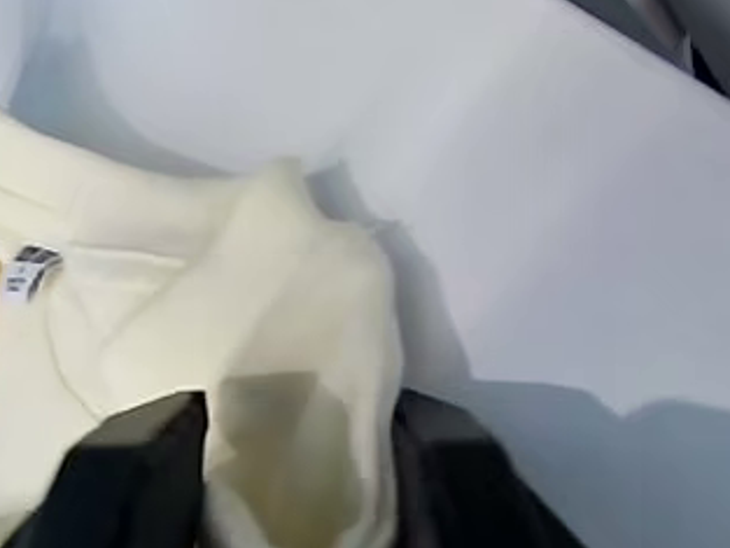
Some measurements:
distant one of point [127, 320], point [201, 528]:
Point [127, 320].
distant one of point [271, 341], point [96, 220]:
Point [96, 220].
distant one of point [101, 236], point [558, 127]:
Point [101, 236].
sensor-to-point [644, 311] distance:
85 millimeters.
